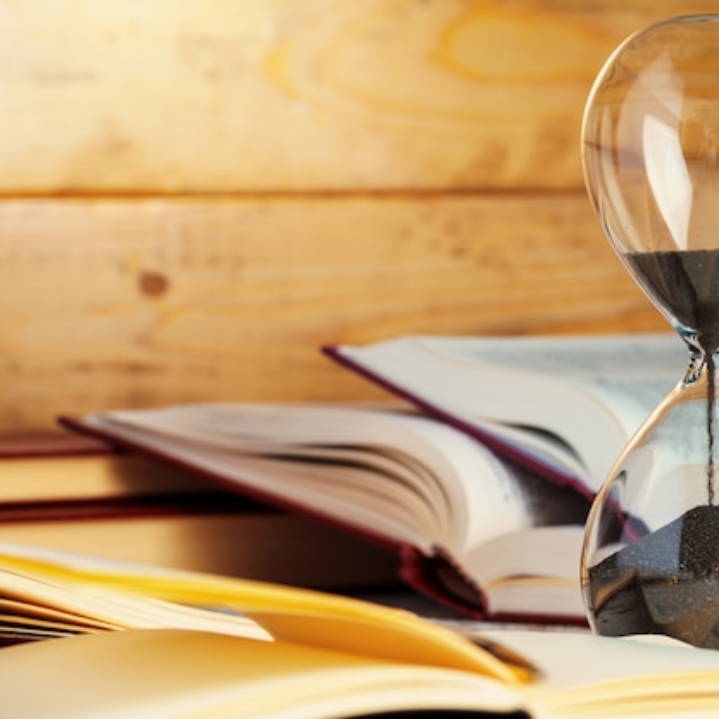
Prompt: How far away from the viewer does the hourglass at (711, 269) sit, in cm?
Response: 55.5

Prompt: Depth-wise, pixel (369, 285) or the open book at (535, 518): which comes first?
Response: open book at (535, 518)

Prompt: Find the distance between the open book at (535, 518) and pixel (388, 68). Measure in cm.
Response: 28.1

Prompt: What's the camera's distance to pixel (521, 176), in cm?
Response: 94.3

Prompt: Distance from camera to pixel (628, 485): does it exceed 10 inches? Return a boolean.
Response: true

